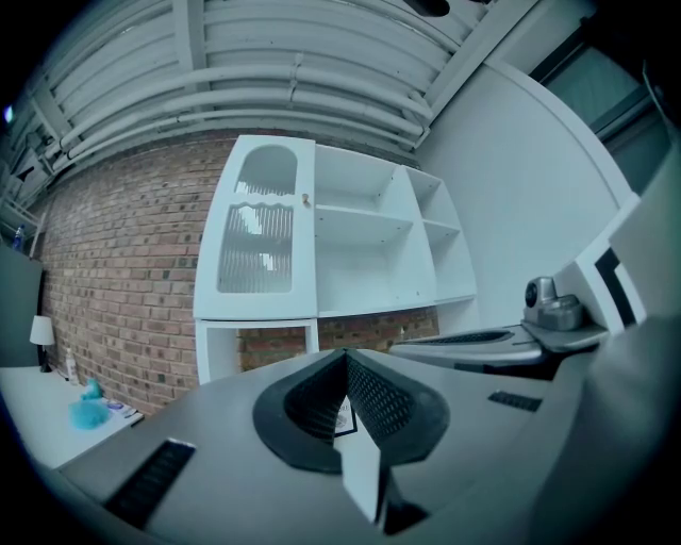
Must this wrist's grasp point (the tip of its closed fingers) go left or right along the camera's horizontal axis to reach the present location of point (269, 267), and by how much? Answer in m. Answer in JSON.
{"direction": "left", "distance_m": 0.187}

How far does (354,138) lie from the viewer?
3.597 feet

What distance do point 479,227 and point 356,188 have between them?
0.802m

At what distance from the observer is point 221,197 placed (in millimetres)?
369

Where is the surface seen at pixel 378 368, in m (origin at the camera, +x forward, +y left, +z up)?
(0.075, -0.019, -0.052)

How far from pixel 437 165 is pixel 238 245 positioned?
4.893ft

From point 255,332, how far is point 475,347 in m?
0.701

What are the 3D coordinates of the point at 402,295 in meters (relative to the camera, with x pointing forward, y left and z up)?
(0.653, -0.254, -0.107)

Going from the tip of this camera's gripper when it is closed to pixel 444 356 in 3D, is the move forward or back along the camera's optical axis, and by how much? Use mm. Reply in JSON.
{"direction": "back", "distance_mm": 33}

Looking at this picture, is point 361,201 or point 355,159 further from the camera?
point 361,201

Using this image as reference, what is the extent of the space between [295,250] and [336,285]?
0.315m

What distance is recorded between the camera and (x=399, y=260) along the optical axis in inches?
26.58

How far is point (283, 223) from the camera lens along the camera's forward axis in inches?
16.23

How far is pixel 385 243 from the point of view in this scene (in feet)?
2.489

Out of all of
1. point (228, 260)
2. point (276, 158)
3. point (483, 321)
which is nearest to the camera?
point (228, 260)

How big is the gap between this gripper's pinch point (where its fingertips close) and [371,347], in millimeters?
689

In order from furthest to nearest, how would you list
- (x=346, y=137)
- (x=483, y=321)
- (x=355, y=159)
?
1. (x=346, y=137)
2. (x=483, y=321)
3. (x=355, y=159)

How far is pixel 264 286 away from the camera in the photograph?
35.9 cm

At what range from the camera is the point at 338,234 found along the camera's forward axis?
0.648m

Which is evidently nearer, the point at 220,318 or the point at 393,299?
the point at 220,318

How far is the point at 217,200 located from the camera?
1.190ft

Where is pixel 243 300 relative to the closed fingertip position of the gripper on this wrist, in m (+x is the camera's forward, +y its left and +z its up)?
(0.221, 0.236, -0.017)

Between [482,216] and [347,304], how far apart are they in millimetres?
985

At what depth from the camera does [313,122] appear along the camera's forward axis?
95.2 cm

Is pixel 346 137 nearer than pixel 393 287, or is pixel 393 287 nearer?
pixel 393 287

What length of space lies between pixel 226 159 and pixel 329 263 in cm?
91.3

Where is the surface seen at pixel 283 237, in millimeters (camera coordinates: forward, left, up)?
(403, 155, 85)
